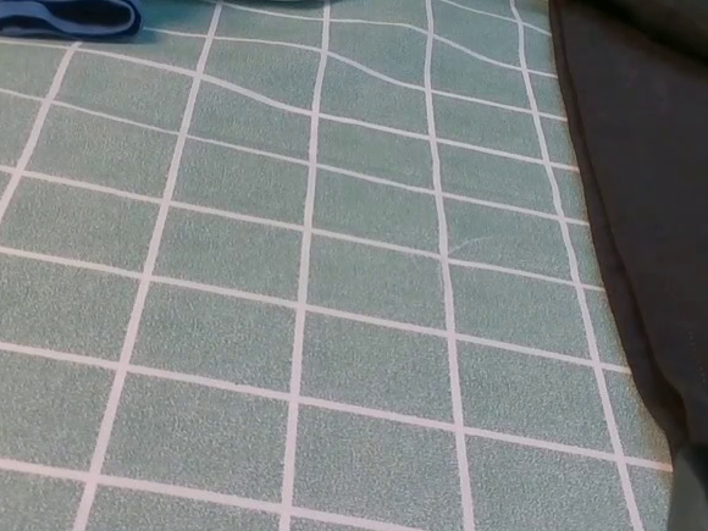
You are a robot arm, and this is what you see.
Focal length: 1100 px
From this vantage point, how far off is point x=226, y=382?
~32.9 cm

Tell me: point x=419, y=455 or point x=396, y=313, which is nearer the camera?
point x=419, y=455

When you look at this picture and think about how far things are from the camera, which would you say is nearer, point x=336, y=501 or point x=484, y=369?
point x=336, y=501

Compared with point x=115, y=523, is point x=0, y=222 closer to the camera? Yes or no?
no

